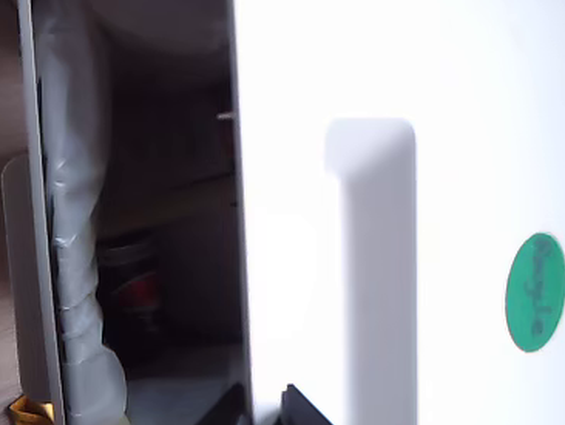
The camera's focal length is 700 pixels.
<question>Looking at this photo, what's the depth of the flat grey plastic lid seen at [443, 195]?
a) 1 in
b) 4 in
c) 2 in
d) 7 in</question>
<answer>d) 7 in</answer>
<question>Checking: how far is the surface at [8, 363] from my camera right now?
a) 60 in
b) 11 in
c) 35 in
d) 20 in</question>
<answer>c) 35 in</answer>
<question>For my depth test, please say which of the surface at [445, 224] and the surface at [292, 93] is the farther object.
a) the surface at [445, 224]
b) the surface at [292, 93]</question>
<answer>a) the surface at [445, 224]</answer>
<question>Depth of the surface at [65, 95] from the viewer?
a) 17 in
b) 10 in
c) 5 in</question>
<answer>b) 10 in</answer>
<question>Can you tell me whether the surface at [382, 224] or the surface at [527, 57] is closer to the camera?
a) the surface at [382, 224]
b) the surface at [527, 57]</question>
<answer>a) the surface at [382, 224]</answer>
